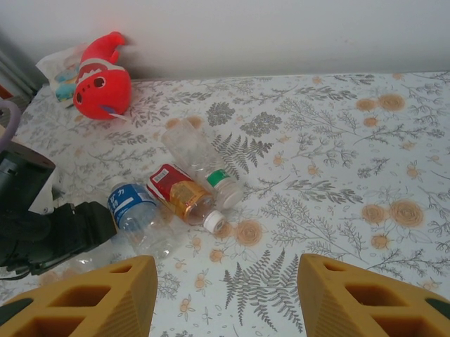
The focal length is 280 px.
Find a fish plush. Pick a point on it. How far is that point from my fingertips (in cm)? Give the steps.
Where the fingertips would meet: pixel (227, 268), depth ~ 9.4 cm
Fish plush: pixel (102, 95), depth ~ 54.5 cm
Ahead = object depth - fingertip depth = 54.5 - 9.4 = 45.1 cm
Right of the fingertips ~ -24.4 cm
Down from the fingertips ~ -17.8 cm
Distance = sqrt(ahead**2 + right**2 + down**2) = sqrt(45.1**2 + (-24.4)**2 + (-17.8)**2) = 54.3 cm
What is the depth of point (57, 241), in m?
0.33
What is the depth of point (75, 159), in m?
0.57
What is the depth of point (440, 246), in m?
0.34
